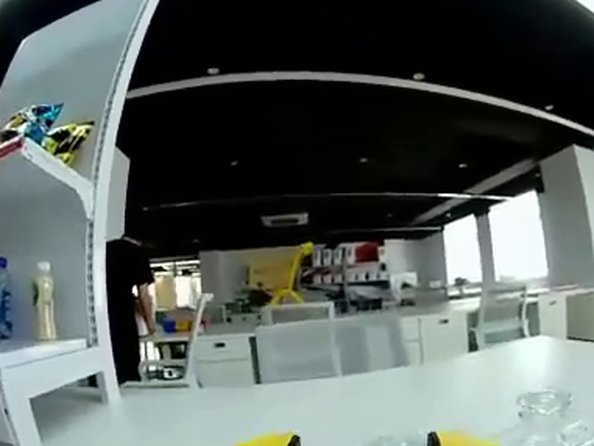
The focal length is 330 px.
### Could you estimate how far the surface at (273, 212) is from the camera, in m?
5.137 m

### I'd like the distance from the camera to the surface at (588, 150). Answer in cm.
297.1 cm

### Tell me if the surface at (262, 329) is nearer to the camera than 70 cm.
No

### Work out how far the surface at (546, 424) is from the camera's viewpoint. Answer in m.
0.128 m

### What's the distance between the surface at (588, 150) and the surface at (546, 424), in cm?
468.2 cm

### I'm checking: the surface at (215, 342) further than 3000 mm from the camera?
No

